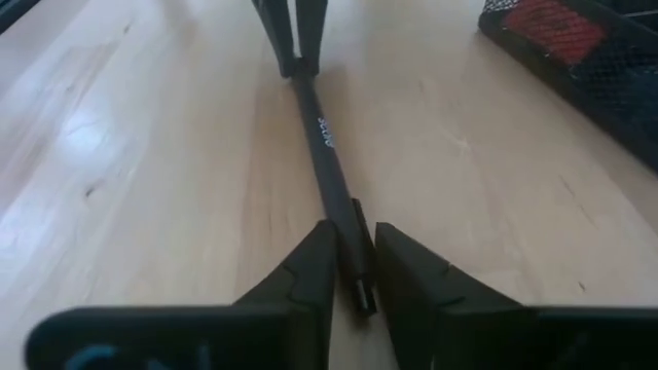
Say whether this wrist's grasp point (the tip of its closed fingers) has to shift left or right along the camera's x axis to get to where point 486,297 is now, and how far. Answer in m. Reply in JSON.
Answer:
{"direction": "right", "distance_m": 0.019}

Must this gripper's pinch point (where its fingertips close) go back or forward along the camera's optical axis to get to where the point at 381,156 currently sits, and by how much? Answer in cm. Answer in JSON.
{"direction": "forward", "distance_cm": 3.9}

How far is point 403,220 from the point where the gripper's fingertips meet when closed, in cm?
2.5

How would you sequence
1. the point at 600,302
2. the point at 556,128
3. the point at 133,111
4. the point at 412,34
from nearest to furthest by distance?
the point at 600,302
the point at 556,128
the point at 133,111
the point at 412,34

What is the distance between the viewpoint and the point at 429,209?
0.128m

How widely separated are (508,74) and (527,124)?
0.044 meters

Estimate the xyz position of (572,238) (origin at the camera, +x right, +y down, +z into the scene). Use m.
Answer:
(0.086, 0.019, 0.117)

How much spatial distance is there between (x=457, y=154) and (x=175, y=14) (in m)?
0.237

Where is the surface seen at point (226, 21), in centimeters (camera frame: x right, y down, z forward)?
(-7.5, -12.1, 24.5)

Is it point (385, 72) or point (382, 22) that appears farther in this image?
point (382, 22)

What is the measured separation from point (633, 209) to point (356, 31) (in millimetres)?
179

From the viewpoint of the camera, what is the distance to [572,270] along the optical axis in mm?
109

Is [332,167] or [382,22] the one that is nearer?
[332,167]

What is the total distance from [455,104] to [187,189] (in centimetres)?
13.4

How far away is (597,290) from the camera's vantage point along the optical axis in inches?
4.12

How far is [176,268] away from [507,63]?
200 mm

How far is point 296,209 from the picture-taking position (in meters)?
0.130

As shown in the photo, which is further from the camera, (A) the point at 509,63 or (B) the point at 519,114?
(A) the point at 509,63

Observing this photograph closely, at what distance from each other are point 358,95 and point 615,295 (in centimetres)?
13.3

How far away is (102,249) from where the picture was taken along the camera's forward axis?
12.2 centimetres

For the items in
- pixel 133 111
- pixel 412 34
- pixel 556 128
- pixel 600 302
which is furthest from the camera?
pixel 412 34

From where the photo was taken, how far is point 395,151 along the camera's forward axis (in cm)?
14.9

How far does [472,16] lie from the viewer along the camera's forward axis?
231 millimetres

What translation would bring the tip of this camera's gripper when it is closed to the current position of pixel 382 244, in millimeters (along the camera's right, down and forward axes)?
(5, -2, -13)

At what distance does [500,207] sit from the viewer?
0.127 meters

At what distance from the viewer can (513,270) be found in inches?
4.34

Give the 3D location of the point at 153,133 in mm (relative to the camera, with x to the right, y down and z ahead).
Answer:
(-86, -26, 165)
